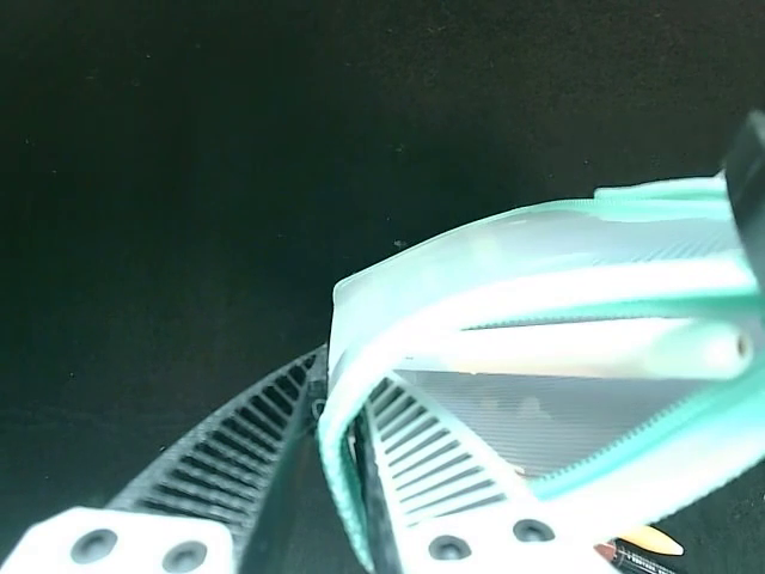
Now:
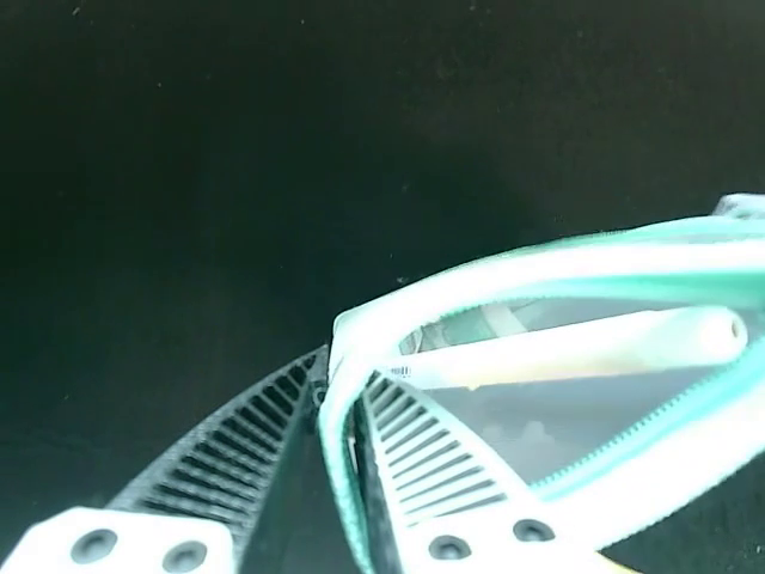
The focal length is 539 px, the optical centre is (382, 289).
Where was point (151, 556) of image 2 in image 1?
on the gripper
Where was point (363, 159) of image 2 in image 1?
[352, 66]
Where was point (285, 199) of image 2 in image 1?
[262, 118]
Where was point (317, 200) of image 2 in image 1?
[299, 118]
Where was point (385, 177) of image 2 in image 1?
[378, 87]
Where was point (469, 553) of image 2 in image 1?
on the gripper
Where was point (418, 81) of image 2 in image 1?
out of view
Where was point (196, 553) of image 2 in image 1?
on the gripper
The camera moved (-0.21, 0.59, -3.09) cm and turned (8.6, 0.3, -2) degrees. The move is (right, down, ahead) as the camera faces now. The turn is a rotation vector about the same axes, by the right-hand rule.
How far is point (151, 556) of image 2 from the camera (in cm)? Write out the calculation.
Match in image 1: it moves with the camera, so can't triangulate
Depth ≈ 7.3 cm
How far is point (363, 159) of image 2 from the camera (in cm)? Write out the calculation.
Match in image 1: (352, 66)
Lens distortion: small
With the camera's turn undone = (352, 66) rotated by (-8.6, -0.3, 2) degrees = (357, 155)
Shift in x = 357 − 363 = -6 px, too small to triangulate
Depth ≈ 28.0 cm
